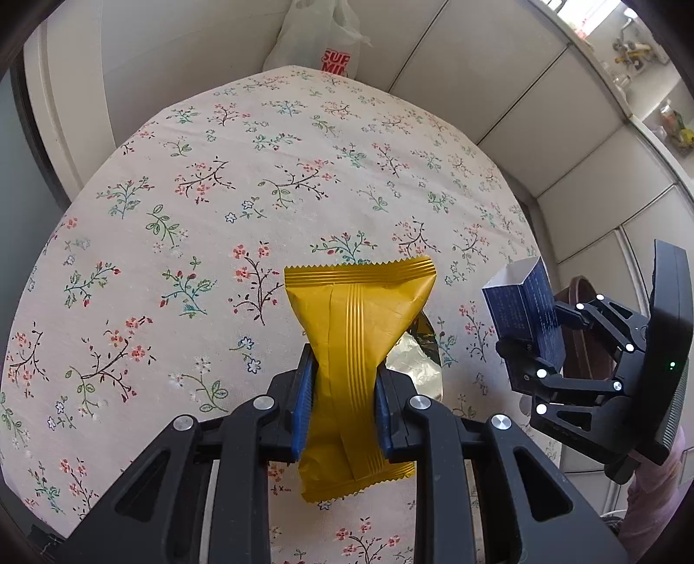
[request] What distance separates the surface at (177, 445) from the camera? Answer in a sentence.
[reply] It's about 5.4 centimeters away.
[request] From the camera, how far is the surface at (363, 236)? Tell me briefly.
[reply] Maybe 22.7 centimeters.
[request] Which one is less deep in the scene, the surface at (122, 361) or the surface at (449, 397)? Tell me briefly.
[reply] Going with the surface at (122, 361).
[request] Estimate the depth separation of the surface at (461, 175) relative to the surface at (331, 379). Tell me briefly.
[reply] Around 24.8 centimeters, I think.
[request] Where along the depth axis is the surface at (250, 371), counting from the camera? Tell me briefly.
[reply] Close to 15.3 centimeters.
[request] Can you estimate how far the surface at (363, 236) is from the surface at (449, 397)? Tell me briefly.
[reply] Around 15.5 centimeters.
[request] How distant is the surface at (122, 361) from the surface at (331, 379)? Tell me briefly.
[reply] About 13.7 centimeters apart.
